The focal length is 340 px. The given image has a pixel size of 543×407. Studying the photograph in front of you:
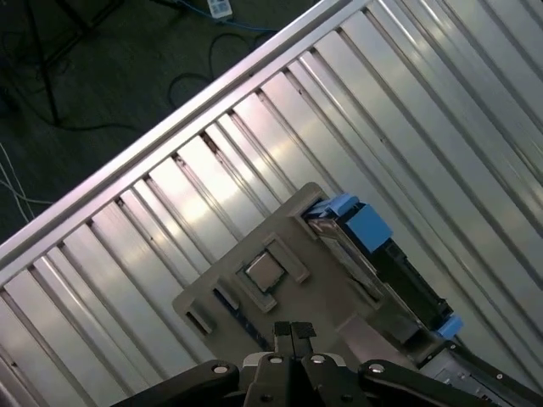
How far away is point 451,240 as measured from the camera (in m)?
0.384

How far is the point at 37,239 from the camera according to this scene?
0.371m

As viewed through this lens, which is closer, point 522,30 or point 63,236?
point 63,236

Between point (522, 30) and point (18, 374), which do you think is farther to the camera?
point (522, 30)

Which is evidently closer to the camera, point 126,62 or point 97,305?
point 97,305

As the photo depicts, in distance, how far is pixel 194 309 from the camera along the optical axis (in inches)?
13.48

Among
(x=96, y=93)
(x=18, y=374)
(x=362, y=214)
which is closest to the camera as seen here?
(x=362, y=214)

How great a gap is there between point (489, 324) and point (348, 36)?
372mm

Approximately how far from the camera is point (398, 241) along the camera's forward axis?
1.253ft

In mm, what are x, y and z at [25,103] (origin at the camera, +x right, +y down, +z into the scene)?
(-887, -379, 1202)

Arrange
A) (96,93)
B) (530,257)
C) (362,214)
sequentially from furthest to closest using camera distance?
1. (96,93)
2. (530,257)
3. (362,214)

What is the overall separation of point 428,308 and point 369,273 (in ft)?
0.146

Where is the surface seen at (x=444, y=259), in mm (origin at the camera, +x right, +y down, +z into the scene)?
(199, 58, 383)

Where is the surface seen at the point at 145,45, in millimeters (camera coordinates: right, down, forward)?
(-457, -599, 1223)

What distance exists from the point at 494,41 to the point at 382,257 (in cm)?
34.6

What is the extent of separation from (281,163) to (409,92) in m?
0.172

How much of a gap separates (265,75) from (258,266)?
0.216 m

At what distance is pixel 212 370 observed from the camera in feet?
0.359

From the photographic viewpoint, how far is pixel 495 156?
1.277 ft

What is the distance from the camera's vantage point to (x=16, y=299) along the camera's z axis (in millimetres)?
364

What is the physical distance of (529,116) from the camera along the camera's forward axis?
15.49 inches

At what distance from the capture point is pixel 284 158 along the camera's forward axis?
0.381m

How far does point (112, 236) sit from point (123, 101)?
3.309 feet
